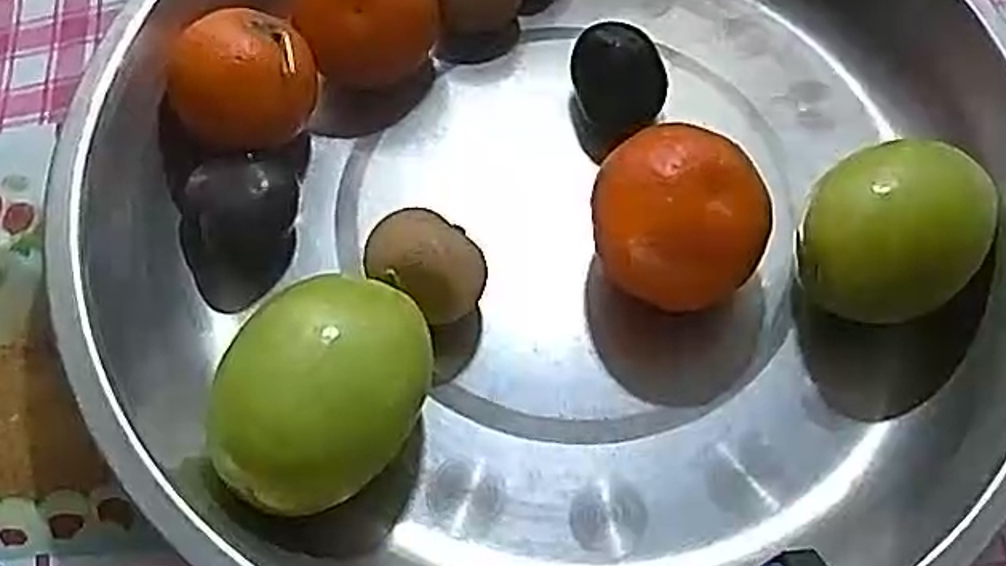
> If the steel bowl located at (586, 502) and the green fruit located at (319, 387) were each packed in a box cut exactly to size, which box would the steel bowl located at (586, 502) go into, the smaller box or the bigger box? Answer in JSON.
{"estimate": "the bigger box"}
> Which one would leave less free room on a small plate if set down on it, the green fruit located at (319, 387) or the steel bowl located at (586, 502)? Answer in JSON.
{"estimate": "the steel bowl"}
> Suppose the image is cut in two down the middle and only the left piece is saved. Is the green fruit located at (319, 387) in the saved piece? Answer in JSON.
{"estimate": "yes"}
